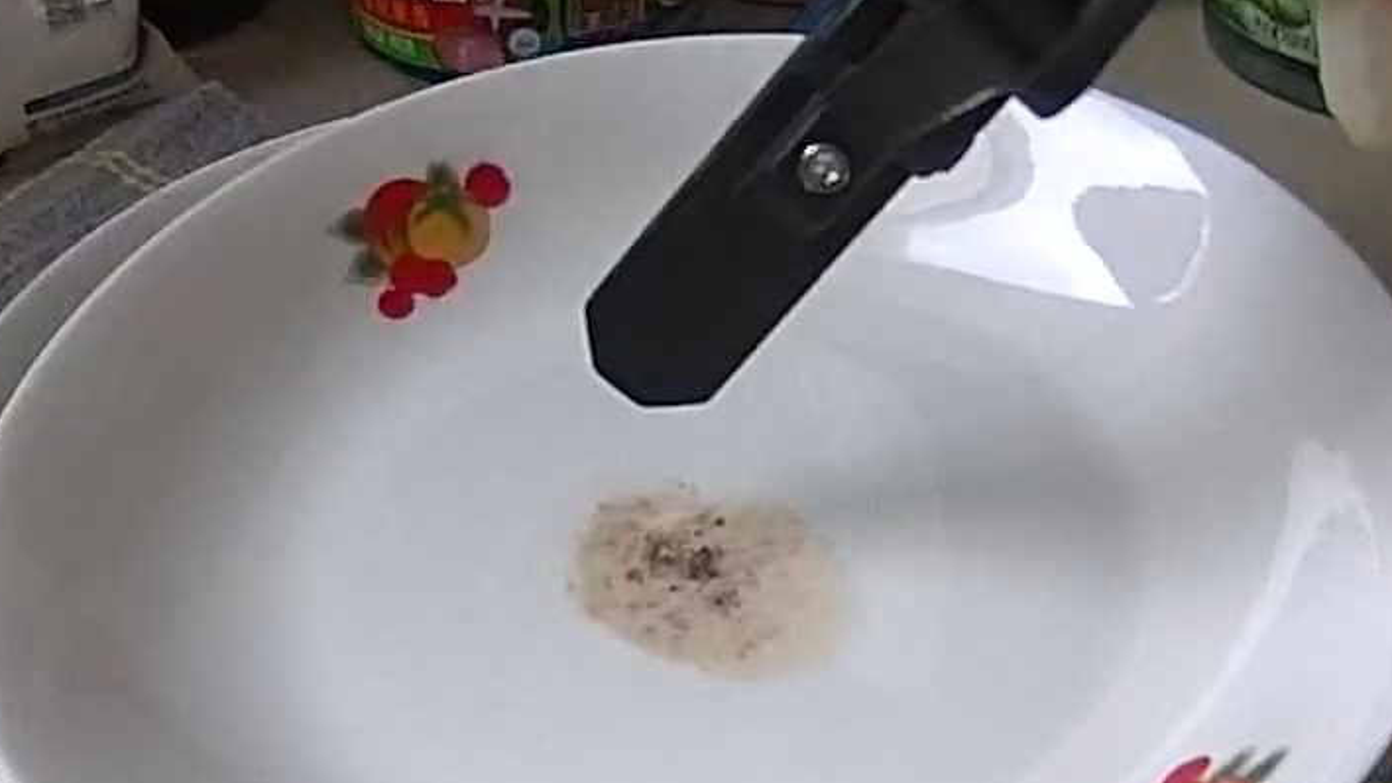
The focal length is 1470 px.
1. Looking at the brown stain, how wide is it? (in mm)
34 millimeters
